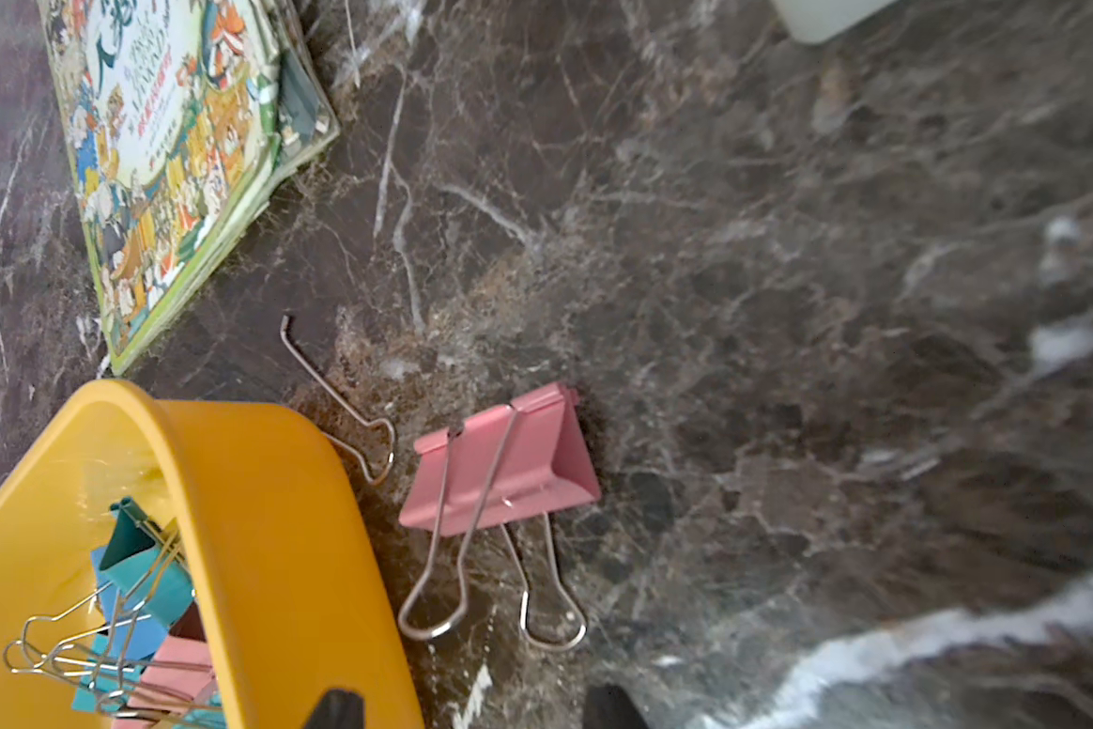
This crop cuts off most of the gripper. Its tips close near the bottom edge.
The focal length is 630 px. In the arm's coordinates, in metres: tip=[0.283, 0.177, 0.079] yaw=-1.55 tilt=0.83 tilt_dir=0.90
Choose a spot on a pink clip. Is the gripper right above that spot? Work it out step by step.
Pink clip: pixel (547, 472)
Spot straight below the gripper: (654, 606)
Gap right in the image ~ -0.015 m
Gap up in the image ~ 0.029 m
Image right, in the arm's axes = (cos(yaw), sin(yaw)) = (cos(-1.55), sin(-1.55)) = (0.021, -1.000)
Image up, in the arm's axes = (-sin(yaw), cos(yaw)) = (1.000, 0.021)
Move = gap right * image right + gap up * image up = -0.015 * (0.021, -1.000) + 0.029 * (1.000, 0.021) = (0.029, 0.016) m
Target = tip + move = (0.283, 0.177) + (0.029, 0.016) = (0.312, 0.193) m
Distance to move = sqrt(0.029**2 + 0.016**2) = 0.033 m
Lined up (within 0.02 m)? 0.033 >= 0.02, so no
